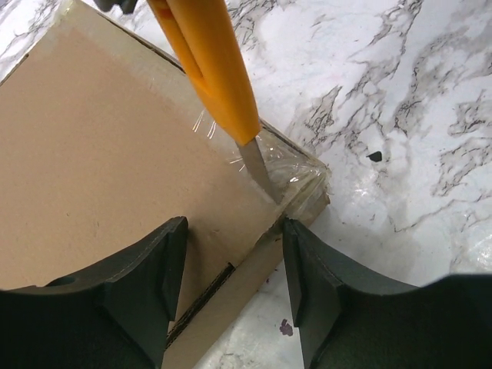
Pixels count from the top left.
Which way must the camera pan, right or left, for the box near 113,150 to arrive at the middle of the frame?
Left
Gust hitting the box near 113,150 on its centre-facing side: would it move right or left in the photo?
Left
